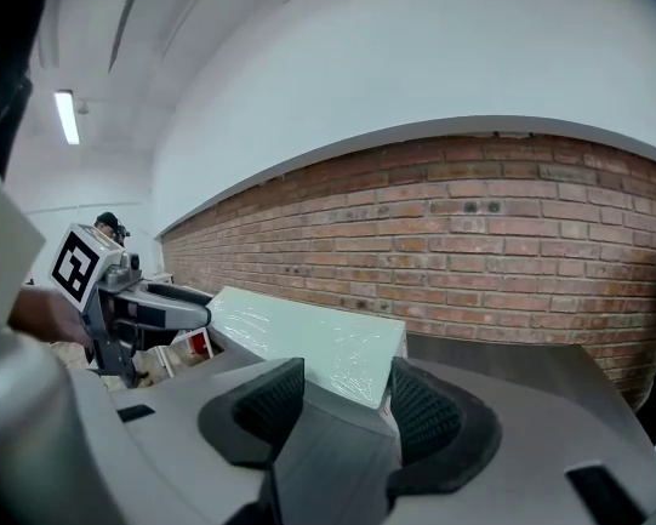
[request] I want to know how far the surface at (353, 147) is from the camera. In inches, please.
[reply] Its depth is about 22.2 inches.
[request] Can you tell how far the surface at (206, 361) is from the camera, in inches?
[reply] Close to 20.4 inches.
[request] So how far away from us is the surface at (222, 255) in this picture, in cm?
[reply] Somewhere near 132.9 centimetres.
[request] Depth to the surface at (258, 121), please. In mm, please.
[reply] Depth: 726 millimetres.
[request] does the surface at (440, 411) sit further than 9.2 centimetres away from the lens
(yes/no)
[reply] No
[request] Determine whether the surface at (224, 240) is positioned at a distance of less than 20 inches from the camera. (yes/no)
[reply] No
